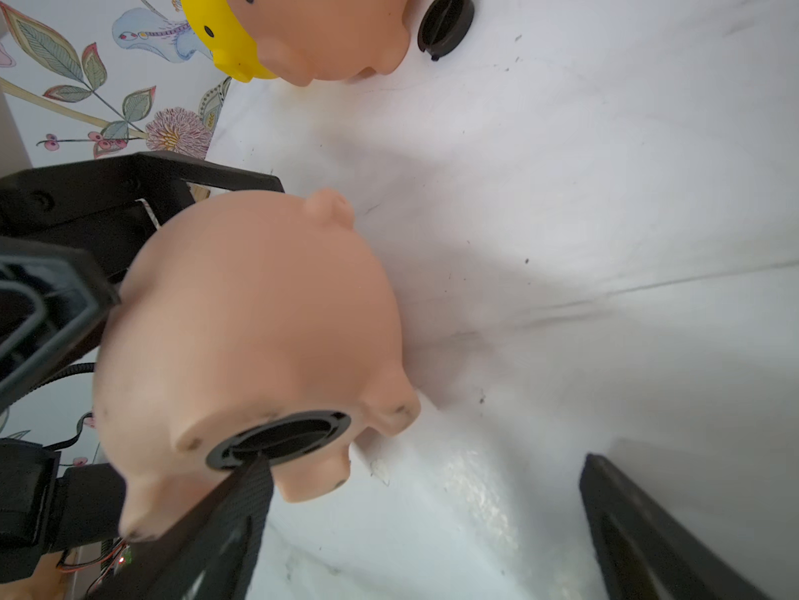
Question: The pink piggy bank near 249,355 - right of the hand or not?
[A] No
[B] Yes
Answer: A

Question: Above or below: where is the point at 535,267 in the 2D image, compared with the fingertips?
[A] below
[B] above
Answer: B

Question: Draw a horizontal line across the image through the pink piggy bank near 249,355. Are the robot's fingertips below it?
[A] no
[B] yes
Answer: B

